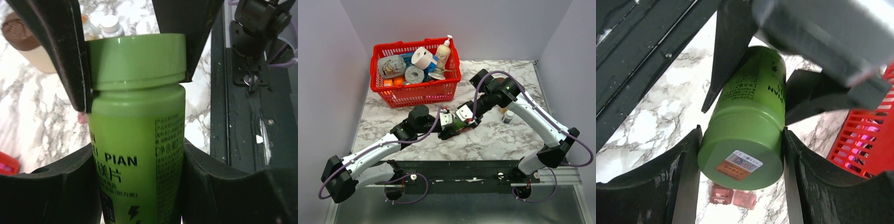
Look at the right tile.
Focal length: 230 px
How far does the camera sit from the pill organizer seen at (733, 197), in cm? The pill organizer seen at (733, 197) has a depth from the camera of 41.0cm.
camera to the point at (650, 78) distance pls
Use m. The z-distance from the camera to the point at (650, 78) is 0.381m.
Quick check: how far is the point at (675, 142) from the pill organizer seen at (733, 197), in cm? The distance separating the point at (675, 142) and the pill organizer seen at (733, 197) is roughly 14.0cm.
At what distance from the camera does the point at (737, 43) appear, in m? The depth of the point at (737, 43) is 0.126m.
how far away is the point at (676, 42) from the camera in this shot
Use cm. The estimated depth of the point at (676, 42) from the camera is 38.7cm.
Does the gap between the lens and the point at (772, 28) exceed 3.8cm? yes
